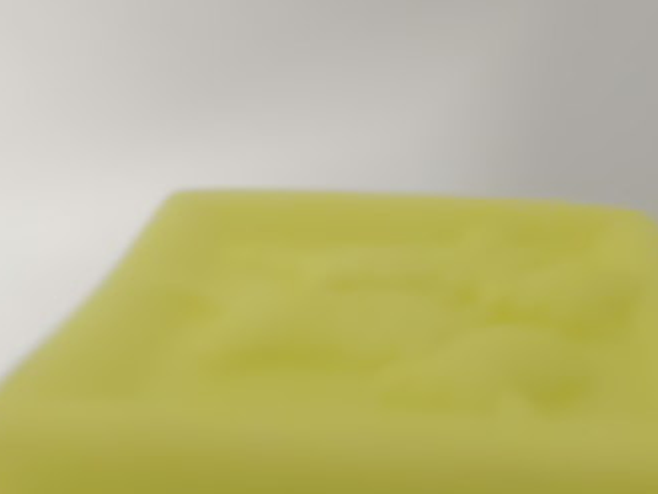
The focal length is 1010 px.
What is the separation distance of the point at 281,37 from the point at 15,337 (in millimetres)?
75

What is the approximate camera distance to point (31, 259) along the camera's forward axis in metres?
0.188

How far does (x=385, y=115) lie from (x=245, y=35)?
0.027 m

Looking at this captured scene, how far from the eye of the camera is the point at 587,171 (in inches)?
6.83

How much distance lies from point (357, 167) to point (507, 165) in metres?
0.026

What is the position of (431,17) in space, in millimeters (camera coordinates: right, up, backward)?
(17, 38, -167)

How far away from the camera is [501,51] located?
0.550ft

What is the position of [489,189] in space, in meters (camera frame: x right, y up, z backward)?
(0.028, 0.010, -0.176)

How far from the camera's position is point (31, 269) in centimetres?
18.9

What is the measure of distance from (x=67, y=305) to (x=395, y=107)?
7.0 cm

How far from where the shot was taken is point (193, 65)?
0.173 meters

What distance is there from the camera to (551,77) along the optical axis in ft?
0.553

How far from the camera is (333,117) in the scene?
0.174 m

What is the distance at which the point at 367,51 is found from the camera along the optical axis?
0.170 m

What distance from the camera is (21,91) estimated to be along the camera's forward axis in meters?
0.177

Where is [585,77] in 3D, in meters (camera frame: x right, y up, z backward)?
(0.043, 0.029, -0.168)

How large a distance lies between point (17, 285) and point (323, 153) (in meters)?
0.061
